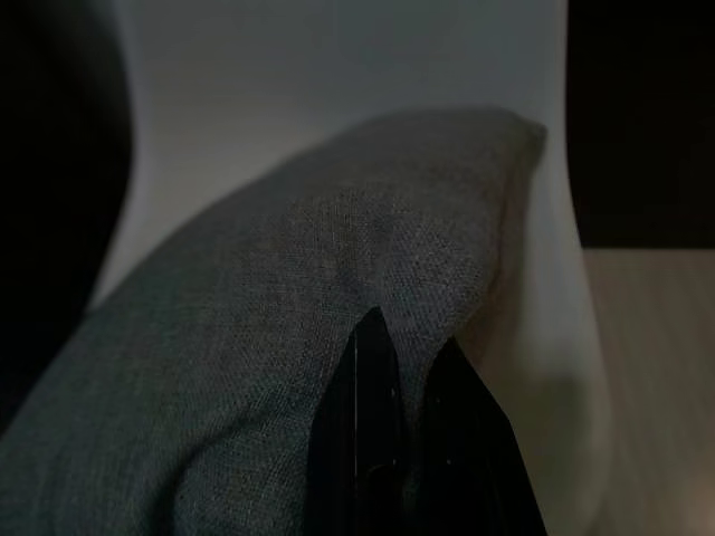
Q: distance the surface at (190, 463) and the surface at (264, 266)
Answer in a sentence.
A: The estimated distance from the surface at (264, 266) to the surface at (190, 463) is 6.4 centimeters.
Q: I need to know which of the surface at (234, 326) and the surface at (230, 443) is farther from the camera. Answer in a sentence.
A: Between the surface at (234, 326) and the surface at (230, 443), the one lying at greater depth is the surface at (234, 326).
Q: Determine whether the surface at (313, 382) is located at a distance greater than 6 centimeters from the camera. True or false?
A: True.
